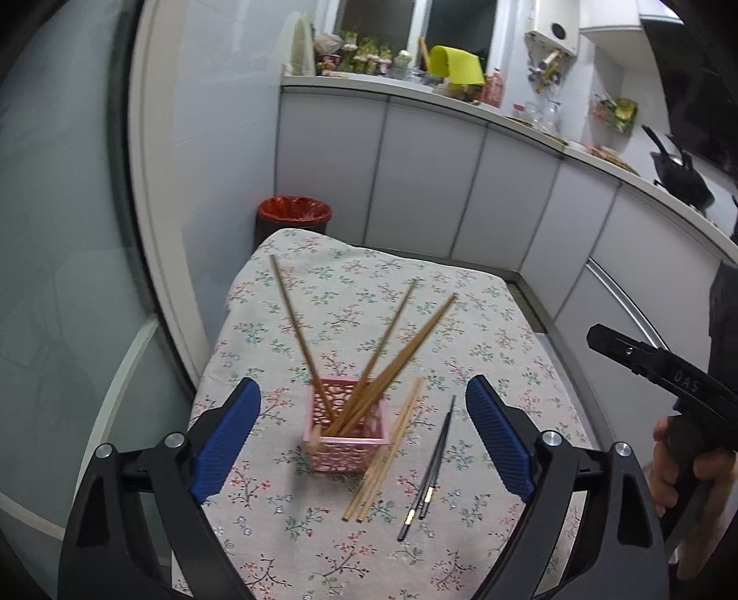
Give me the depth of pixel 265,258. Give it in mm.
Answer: About 546mm from the camera.
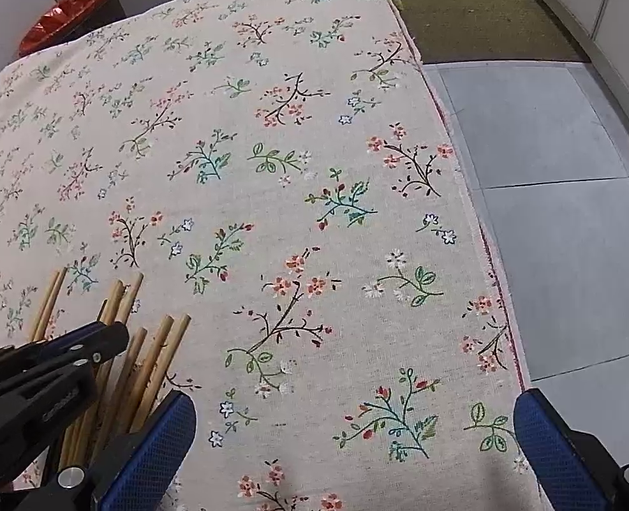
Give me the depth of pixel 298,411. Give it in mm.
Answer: About 189mm from the camera.
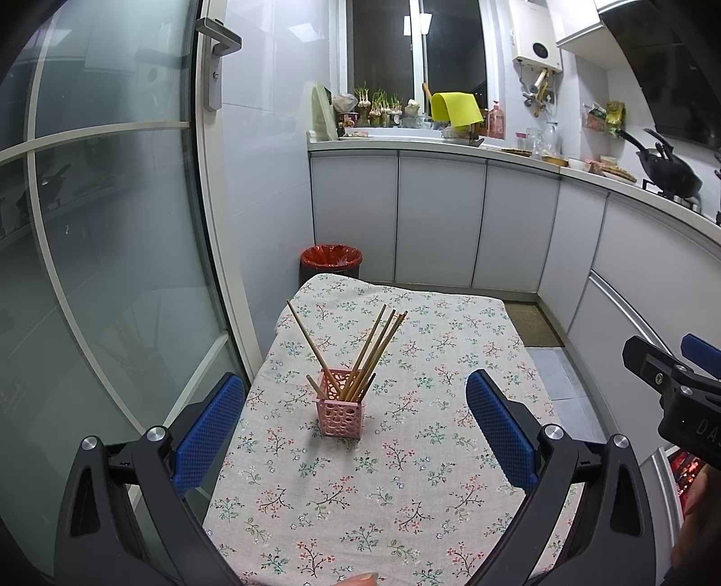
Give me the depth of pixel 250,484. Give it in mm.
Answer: About 332mm from the camera.
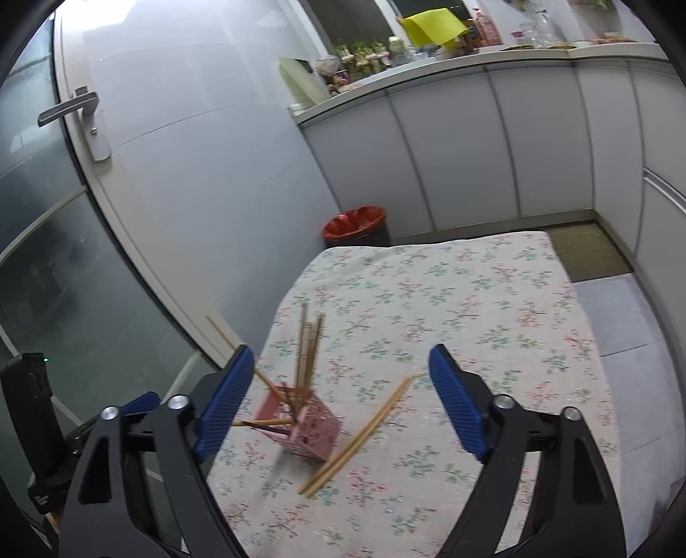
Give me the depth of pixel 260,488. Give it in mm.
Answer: About 291mm from the camera.
